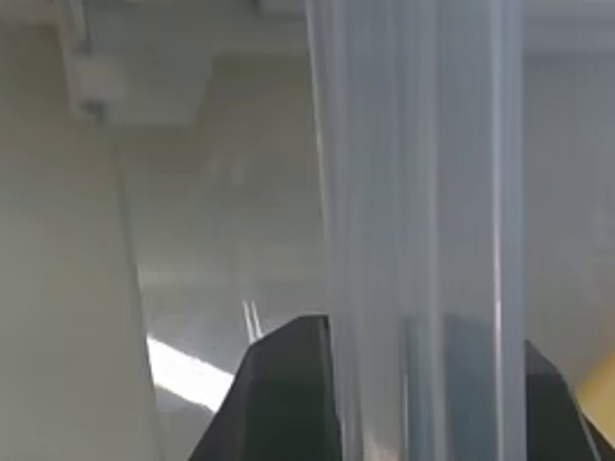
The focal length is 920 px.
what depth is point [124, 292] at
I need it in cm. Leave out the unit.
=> 16.2
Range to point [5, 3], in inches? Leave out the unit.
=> 6.4
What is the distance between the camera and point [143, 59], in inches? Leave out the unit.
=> 6.4
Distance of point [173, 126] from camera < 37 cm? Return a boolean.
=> True
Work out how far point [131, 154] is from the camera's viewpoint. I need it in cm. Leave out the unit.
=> 16.6
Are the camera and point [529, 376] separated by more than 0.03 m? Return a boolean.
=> True
